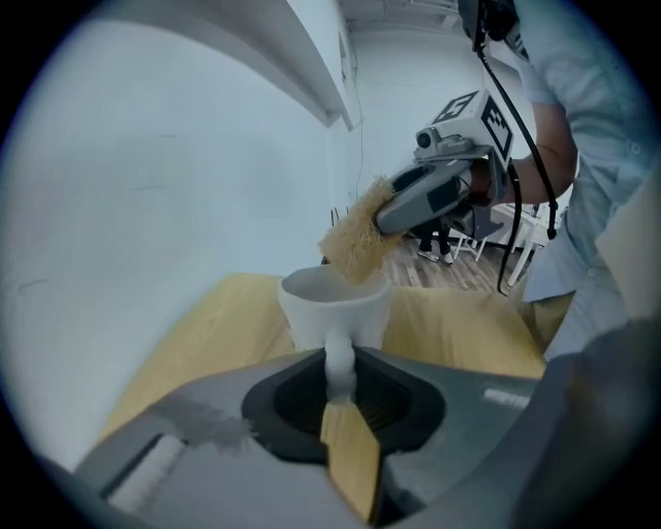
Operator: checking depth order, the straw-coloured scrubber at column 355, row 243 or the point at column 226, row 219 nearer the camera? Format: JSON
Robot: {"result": "straw-coloured scrubber at column 355, row 243"}
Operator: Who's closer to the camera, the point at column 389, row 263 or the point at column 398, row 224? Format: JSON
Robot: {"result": "point at column 398, row 224"}
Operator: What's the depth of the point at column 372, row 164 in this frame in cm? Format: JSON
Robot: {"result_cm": 160.6}
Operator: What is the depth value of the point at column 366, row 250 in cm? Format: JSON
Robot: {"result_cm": 12.5}
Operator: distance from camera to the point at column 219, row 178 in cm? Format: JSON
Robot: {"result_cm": 29.4}
